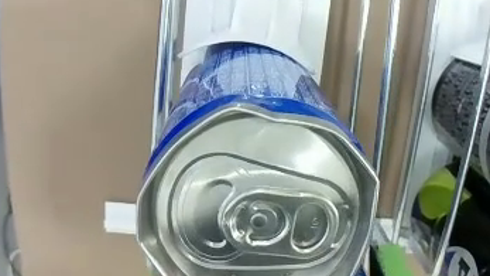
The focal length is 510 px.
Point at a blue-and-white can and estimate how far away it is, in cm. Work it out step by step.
Position in the image: (261, 187)
Opposite edges: (158, 145), (369, 236)
Span in the image = sqrt((369 - 158)^2 + (236 - 145)^2) = 230 px
Actual span: about 4.7 cm
Depth = focal length * actual span / span in the image = 510 * 4.7 / 230 = 10.4 cm
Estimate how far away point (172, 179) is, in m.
0.097
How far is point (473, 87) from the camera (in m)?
0.207
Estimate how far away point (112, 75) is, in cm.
23.4
